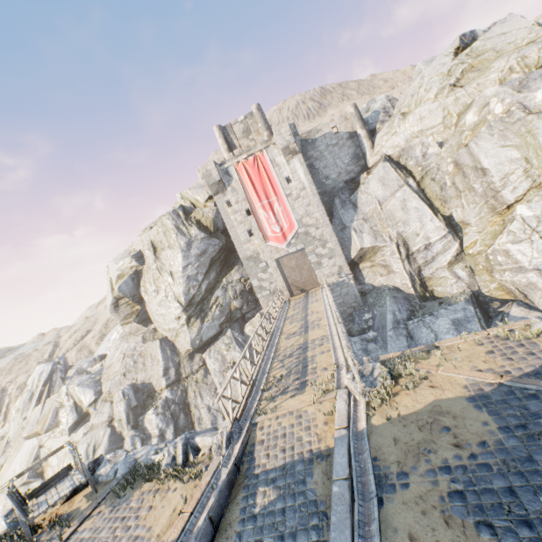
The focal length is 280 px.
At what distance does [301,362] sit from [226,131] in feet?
91.2

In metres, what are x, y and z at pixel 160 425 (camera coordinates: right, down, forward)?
(-9.88, 13.83, 25.22)

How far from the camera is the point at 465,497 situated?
4589 mm

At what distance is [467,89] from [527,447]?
2467 centimetres

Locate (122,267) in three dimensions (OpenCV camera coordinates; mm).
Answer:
(-17360, -401, 32593)

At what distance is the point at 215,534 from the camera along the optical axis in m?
6.37

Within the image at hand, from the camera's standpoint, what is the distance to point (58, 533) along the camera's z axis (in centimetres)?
791

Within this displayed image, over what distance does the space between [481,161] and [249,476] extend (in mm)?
21865

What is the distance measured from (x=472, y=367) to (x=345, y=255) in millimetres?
19773

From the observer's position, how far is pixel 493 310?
1881 cm

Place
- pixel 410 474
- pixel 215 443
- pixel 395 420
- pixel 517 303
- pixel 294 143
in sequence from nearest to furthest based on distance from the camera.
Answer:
pixel 410 474
pixel 395 420
pixel 215 443
pixel 517 303
pixel 294 143

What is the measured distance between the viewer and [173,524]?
21.4 feet

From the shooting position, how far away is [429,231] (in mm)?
22010

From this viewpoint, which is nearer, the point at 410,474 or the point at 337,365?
the point at 410,474

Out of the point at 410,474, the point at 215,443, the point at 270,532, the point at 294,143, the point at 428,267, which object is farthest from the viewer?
the point at 294,143

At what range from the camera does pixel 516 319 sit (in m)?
16.9

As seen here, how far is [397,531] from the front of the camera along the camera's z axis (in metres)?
4.53

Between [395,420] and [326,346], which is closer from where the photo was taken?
[395,420]

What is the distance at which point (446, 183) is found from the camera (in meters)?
21.9

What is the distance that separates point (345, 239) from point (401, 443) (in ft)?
72.1

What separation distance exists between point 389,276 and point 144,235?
26625 millimetres

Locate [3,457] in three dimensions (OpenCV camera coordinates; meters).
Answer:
(-28.89, 20.04, 30.24)

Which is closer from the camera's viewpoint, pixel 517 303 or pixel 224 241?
pixel 517 303
